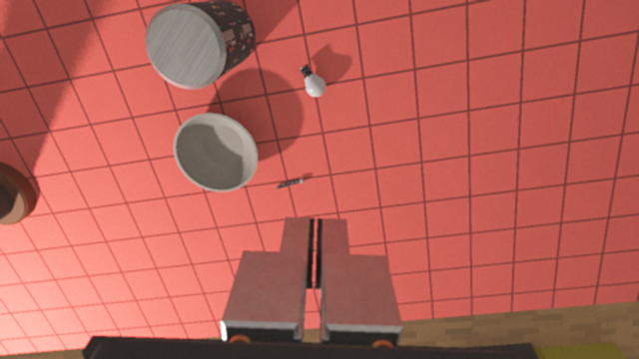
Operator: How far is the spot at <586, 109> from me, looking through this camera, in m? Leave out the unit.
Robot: 0.43
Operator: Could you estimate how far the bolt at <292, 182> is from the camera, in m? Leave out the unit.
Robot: 0.48
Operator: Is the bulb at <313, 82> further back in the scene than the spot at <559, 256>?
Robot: nope
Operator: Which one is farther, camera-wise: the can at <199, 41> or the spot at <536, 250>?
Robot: spot at <536, 250>
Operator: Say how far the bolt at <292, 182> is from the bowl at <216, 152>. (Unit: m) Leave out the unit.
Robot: 0.10
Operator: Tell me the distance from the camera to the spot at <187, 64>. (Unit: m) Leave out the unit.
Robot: 0.31
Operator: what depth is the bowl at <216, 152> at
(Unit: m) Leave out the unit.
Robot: 0.47
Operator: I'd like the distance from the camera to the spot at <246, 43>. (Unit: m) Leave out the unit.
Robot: 0.37
